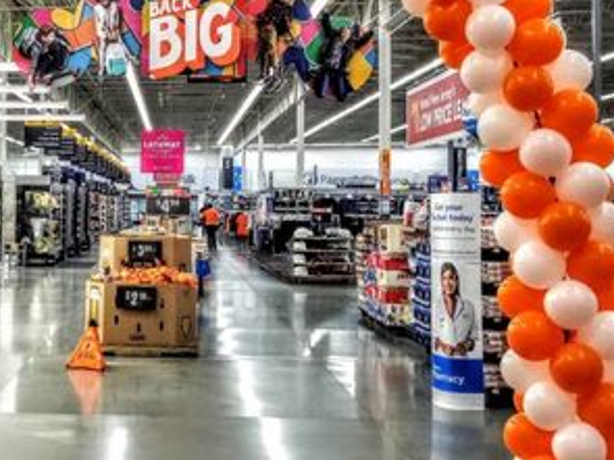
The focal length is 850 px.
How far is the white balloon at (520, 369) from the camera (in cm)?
402.7
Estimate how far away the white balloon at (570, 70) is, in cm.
407.0
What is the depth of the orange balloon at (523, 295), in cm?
407.0
